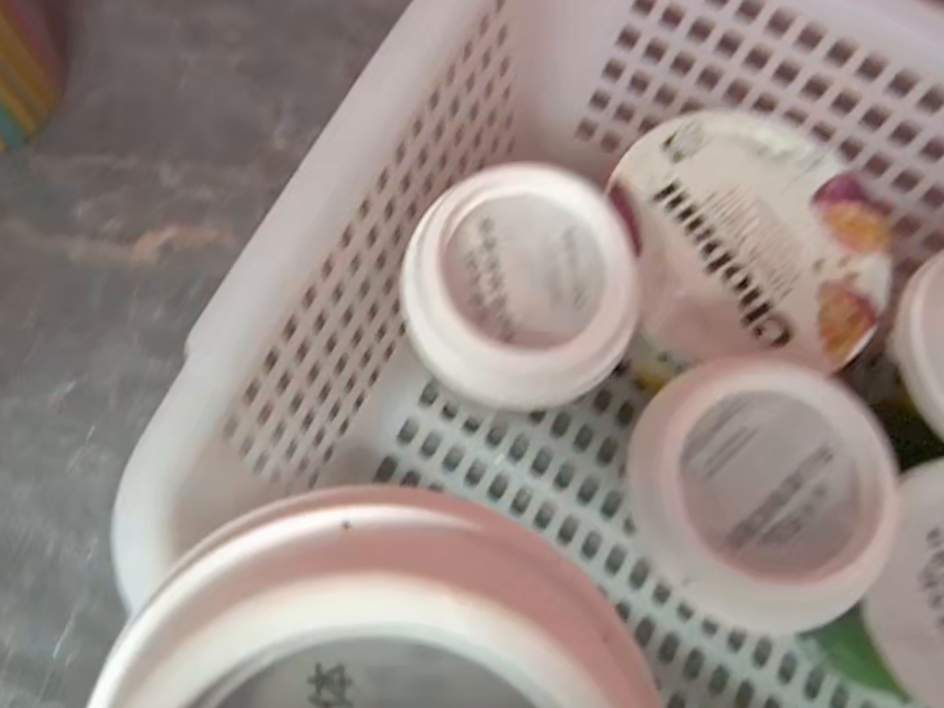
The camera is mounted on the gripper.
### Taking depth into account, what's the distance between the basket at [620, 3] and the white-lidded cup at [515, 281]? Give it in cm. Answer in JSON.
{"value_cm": 10.9}

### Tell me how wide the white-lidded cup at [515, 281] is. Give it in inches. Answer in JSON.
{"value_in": 2.8}

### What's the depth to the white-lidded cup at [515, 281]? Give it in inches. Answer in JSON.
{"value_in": 10.6}

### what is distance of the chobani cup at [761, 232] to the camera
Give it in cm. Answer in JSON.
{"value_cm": 29.7}

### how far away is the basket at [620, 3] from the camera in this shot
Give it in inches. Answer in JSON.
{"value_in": 12.1}

